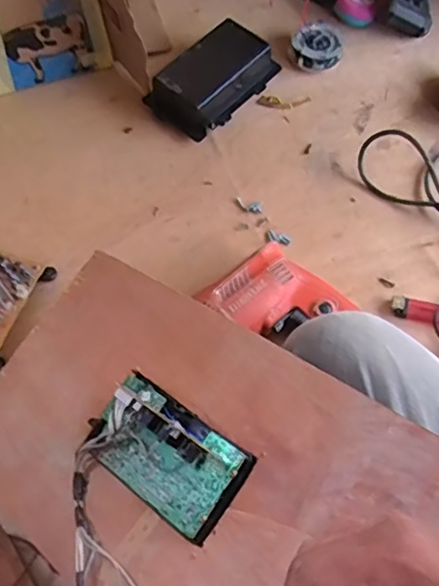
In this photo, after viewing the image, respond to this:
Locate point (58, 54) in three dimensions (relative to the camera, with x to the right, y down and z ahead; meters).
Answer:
(-0.207, -0.306, 0.742)

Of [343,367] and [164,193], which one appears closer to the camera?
[343,367]

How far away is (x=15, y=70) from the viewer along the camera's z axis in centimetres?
74.2

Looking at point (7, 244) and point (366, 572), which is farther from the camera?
point (7, 244)

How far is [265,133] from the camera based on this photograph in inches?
28.91

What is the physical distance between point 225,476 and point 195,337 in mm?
130

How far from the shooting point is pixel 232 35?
0.738 m

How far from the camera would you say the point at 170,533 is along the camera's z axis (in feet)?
1.442

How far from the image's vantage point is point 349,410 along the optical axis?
1.422ft

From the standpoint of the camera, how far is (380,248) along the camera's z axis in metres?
0.665

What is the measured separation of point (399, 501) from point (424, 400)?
0.082 m

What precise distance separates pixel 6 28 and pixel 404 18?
1.683 ft

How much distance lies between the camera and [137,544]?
1.458 feet

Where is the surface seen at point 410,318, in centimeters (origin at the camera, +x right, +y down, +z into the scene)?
(20.7, 2.8, 61.5)

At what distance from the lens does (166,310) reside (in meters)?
0.541

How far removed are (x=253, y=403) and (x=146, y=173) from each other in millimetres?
361

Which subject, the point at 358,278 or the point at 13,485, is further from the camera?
the point at 358,278

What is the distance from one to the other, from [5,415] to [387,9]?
0.697 meters

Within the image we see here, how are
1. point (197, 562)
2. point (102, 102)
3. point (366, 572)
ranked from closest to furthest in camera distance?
point (366, 572) < point (197, 562) < point (102, 102)

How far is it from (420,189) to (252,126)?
0.226m

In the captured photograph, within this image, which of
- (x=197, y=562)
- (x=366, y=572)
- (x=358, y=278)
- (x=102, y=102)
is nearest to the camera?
(x=366, y=572)

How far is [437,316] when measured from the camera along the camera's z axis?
612 mm

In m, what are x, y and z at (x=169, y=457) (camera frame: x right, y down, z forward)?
(-0.041, 0.132, 0.459)
